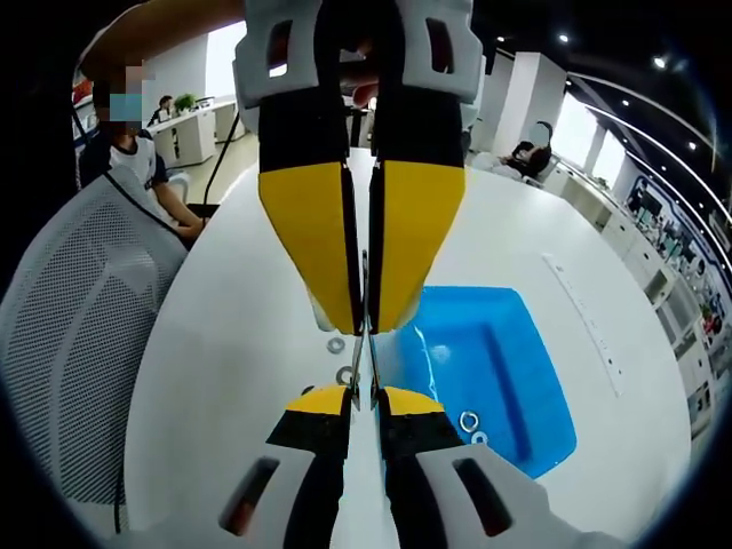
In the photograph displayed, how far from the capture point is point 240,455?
121 mm

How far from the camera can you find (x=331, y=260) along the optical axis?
0.195 feet

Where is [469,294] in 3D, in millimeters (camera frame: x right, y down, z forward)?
(88, 13, 198)

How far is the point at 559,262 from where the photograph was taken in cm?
36.5

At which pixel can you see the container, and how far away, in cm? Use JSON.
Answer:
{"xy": [491, 343], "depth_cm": 21.8}

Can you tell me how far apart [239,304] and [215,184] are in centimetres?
239.3

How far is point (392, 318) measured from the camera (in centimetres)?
6.7

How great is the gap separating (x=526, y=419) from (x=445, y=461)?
173 millimetres

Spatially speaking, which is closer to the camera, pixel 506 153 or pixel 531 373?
pixel 531 373

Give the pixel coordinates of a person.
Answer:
(126,148)

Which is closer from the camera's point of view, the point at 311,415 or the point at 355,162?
the point at 311,415

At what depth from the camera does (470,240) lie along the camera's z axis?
1.157 ft

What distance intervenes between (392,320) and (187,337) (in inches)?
8.41

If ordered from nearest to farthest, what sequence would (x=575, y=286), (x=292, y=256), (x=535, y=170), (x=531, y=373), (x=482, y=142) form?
(x=292, y=256)
(x=531, y=373)
(x=575, y=286)
(x=535, y=170)
(x=482, y=142)

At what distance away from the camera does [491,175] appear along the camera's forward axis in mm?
665

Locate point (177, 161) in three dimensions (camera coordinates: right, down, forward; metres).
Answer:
(-2.608, -1.606, 2.234)

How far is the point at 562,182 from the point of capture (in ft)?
6.53

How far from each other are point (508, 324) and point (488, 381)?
0.194 ft

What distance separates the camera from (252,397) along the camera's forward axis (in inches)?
6.16
